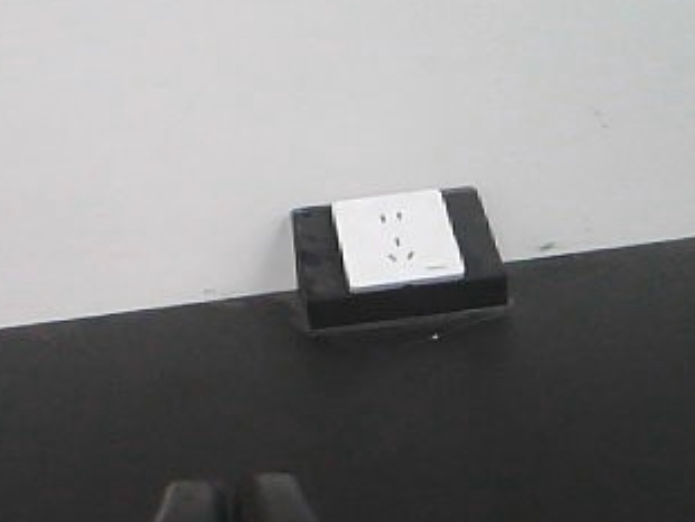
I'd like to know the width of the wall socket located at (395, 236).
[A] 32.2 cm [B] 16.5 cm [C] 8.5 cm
[C]
